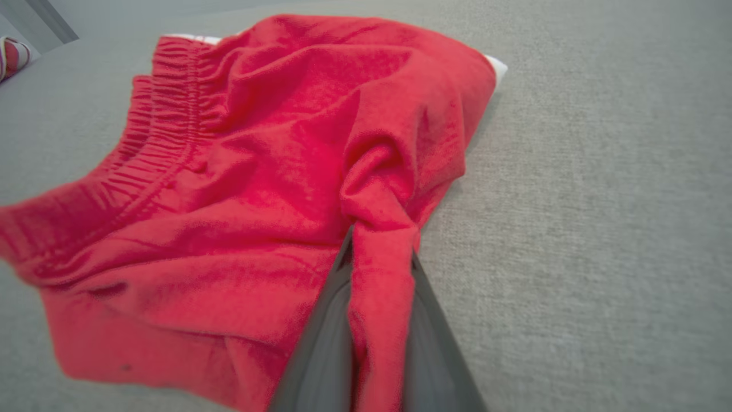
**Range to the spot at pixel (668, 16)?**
20.4 cm.

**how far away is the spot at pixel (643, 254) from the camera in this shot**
10.0 cm.

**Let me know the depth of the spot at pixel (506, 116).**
14.8 cm.

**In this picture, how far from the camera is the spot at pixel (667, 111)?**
13.8 cm.

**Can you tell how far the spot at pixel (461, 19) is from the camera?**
23.0 cm.

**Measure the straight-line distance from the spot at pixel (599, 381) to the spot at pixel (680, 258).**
5.7 cm.

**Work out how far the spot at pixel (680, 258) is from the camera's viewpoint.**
9.7 cm.

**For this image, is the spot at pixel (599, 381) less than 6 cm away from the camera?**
No.

